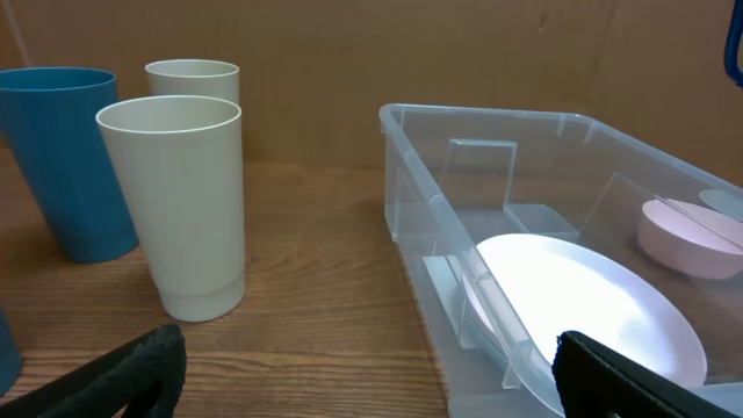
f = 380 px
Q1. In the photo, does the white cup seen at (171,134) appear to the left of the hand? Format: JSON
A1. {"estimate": true}

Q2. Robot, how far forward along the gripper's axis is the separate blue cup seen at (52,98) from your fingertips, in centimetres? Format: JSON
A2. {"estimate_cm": 21.5}

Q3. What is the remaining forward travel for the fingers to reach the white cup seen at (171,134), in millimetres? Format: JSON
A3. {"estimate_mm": 149}

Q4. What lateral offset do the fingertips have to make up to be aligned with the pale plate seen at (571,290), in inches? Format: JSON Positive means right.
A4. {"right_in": 7.3}

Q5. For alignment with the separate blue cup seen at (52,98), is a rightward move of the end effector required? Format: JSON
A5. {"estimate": false}

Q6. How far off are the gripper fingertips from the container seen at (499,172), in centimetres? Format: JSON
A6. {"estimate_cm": 43.9}

